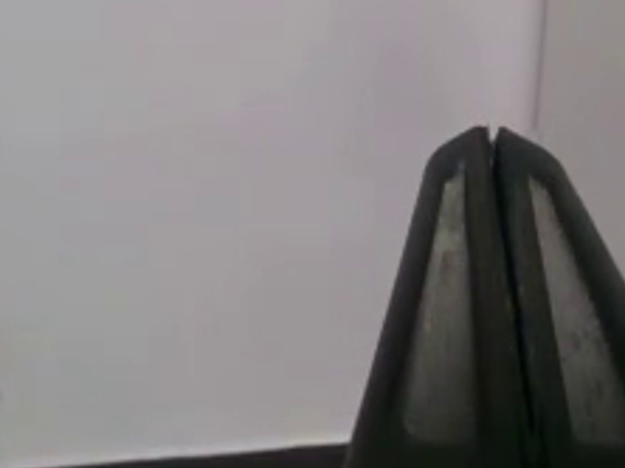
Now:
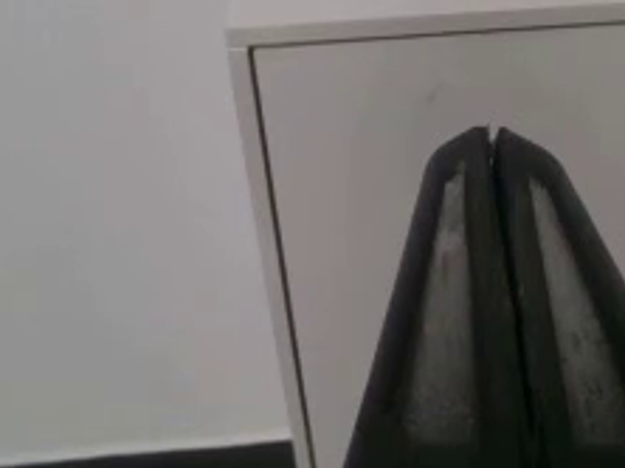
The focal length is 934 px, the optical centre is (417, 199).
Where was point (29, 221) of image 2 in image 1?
[268, 211]
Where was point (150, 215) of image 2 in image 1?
[386, 206]
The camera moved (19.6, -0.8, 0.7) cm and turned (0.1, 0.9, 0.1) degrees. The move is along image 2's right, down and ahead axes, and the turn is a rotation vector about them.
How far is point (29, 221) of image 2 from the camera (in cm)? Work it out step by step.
Same point in image 1: (268, 211)
Lens distortion: small
Without the rotation = (268, 211) rotated by (-0.1, -0.9, -0.1) degrees = (253, 213)
Parallax in x = 253 - 29 = 224 px
Pixels from centre = 253 - 417 = -164 px
Depth = (focal length * move right - pixels from centre * move ahead) / parallax = (934 * 19.6 - (-164) * 0.7) / 224 = (18306.4 - (-114.8)) / 224 = 18421.2 / 224 = 82.2 cm
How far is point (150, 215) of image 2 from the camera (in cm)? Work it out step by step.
Same point in image 1: (386, 206)
Lens distortion: small
Without the rotation = (386, 206) rotated by (-0.1, -0.9, -0.1) degrees = (371, 208)
Parallax in x = 371 - 150 = 221 px
Pixels from centre = 371 - 417 = -46 px
Depth = (focal length * move right - pixels from centre * move ahead) / parallax = (934 * 19.6 - (-46) * 0.7) / 221 = (18306.4 - (-32.2)) / 221 = 18338.6 / 221 = 83.0 cm
